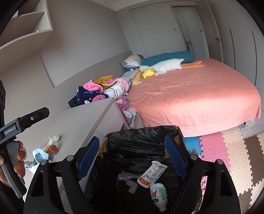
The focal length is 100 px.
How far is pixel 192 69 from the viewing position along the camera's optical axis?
1230mm

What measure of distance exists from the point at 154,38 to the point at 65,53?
247.7 cm

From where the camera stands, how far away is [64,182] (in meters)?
0.044

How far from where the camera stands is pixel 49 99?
584 mm

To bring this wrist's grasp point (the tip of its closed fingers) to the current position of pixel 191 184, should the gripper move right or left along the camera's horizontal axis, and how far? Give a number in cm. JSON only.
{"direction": "right", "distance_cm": 3.6}

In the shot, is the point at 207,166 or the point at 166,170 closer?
the point at 207,166

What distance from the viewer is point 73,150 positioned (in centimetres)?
29.7

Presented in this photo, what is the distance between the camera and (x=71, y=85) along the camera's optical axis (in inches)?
31.56

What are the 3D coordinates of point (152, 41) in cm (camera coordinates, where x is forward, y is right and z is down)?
(233.3, 55.5, -194.1)

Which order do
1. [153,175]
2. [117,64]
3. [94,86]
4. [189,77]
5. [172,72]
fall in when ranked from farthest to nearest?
[117,64] > [172,72] > [189,77] > [94,86] > [153,175]

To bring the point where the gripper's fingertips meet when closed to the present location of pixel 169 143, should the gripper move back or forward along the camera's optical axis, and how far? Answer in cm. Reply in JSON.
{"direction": "back", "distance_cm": 3.0}

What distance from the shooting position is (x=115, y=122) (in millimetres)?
538

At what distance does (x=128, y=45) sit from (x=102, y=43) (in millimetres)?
1403

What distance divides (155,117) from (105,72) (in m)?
0.958

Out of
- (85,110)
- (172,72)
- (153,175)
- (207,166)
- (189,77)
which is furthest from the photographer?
(172,72)

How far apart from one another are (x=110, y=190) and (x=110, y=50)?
1875mm

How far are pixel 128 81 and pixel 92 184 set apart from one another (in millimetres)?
1282

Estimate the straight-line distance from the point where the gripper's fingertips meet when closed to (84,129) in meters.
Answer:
0.326

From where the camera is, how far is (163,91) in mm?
1007

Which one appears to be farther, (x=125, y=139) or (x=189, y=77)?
(x=189, y=77)

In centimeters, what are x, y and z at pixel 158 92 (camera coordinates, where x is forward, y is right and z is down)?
(101.6, 27.4, -18.2)

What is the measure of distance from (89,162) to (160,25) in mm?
3168

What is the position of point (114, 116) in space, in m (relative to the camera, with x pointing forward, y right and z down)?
(0.533, -0.097, 0.031)

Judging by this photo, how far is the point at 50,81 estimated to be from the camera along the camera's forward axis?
1.925 ft

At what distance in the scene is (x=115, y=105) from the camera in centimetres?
55.4

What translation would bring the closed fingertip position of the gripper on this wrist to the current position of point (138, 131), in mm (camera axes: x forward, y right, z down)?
(276, 23, 47)
